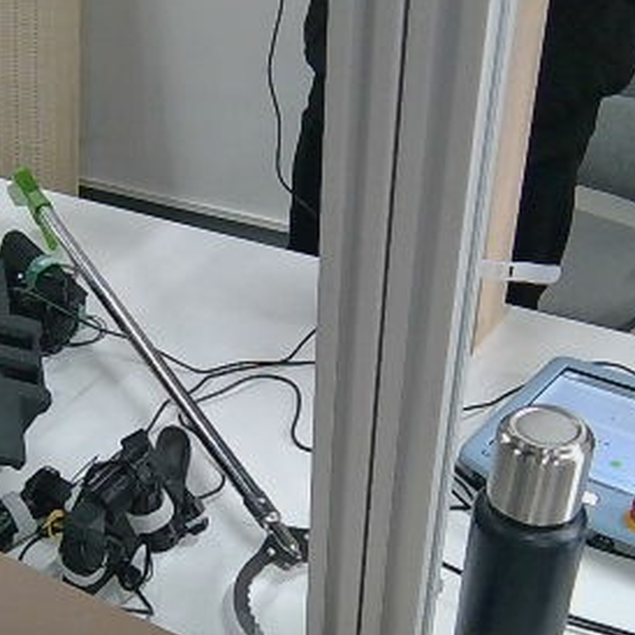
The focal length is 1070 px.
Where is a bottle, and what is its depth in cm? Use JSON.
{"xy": [527, 529], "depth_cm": 65.5}
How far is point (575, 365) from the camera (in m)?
1.072
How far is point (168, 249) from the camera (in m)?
1.384
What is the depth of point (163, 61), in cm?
273.0
